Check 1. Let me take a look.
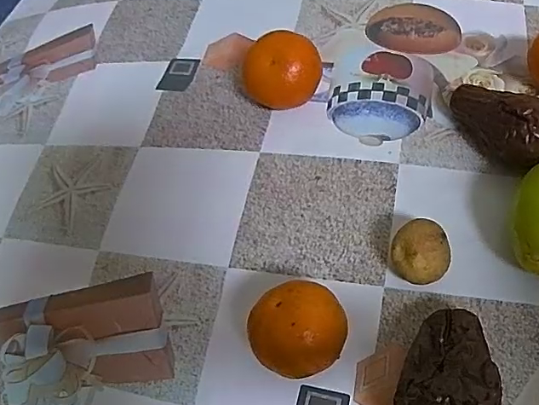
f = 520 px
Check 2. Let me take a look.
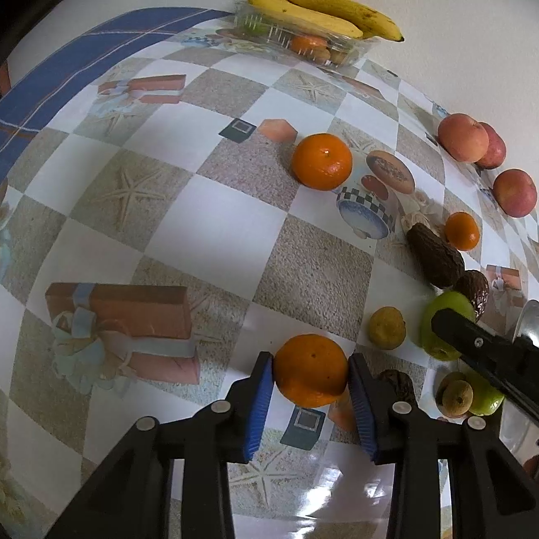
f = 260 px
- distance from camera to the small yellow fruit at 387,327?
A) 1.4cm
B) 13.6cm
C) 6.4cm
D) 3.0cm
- B
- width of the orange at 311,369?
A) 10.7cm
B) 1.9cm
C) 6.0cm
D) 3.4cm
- D
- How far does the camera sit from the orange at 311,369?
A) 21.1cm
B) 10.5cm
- B
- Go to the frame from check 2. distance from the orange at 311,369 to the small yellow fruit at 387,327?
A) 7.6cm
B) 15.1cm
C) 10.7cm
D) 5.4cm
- D
